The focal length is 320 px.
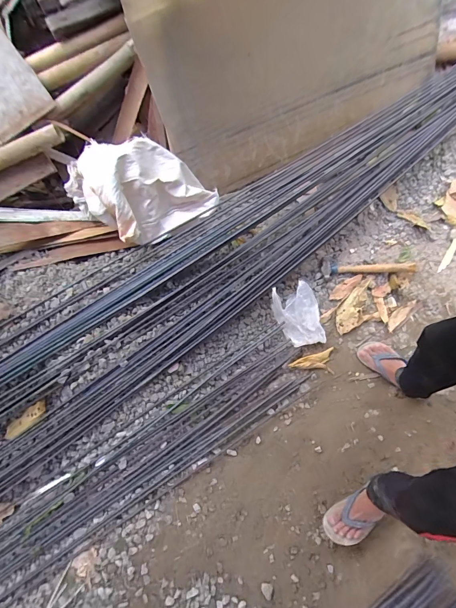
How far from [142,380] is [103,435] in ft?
0.782

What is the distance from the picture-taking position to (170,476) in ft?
3.619

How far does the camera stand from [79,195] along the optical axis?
1.221m

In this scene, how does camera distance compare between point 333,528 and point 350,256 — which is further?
point 350,256

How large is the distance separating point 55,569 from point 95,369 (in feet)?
2.170

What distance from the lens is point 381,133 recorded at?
50.51 inches

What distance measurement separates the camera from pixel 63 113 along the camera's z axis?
46.46 inches

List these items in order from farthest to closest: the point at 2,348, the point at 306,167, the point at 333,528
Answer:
the point at 306,167
the point at 2,348
the point at 333,528

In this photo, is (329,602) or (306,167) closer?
(329,602)

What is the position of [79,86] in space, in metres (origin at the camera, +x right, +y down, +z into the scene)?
(-0.506, -0.740, 1.079)

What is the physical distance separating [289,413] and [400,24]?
5.154 feet

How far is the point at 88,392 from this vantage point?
1.097 metres

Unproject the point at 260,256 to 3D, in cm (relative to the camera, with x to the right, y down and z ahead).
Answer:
(12.2, -18.2, 120.3)

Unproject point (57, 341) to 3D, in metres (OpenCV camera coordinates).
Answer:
(-0.581, 0.128, 1.079)

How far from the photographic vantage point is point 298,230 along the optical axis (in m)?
1.218

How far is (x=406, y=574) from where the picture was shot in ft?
3.193

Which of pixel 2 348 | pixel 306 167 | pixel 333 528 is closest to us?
pixel 333 528

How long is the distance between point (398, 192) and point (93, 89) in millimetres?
1283

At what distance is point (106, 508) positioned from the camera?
1.075m

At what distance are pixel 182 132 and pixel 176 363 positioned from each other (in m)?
0.893

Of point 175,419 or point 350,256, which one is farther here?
point 350,256

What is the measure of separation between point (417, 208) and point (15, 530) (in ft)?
6.327

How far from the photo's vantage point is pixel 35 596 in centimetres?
102.5
